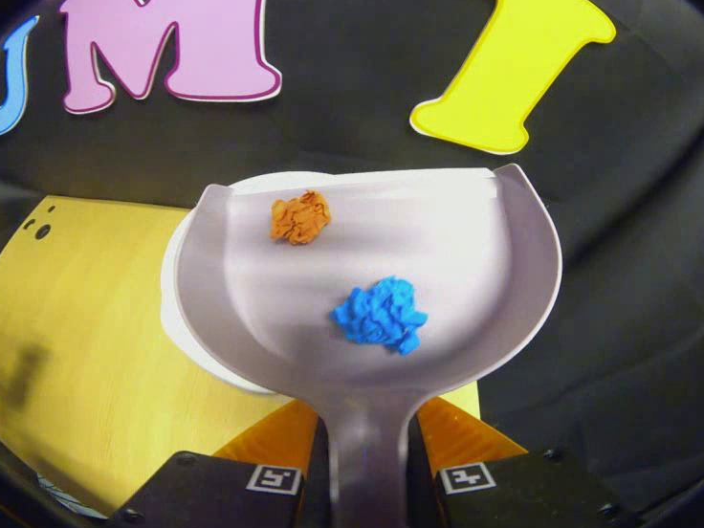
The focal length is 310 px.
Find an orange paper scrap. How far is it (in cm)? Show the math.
Pixel: (302, 213)
Endpoints: (272, 227), (328, 211)
Apparent size = √((328 − 272)² + (227 − 211)²) = 58 px
Actual size ≈ 3.9 cm
Depth = focal length × actual size ÷ apparent size = 310 × 3.9 ÷ 58 = 20.8 cm
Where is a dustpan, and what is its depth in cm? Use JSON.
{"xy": [442, 228], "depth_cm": 18.0}
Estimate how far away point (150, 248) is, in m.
0.467
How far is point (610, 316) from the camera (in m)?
0.450
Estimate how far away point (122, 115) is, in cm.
28.1
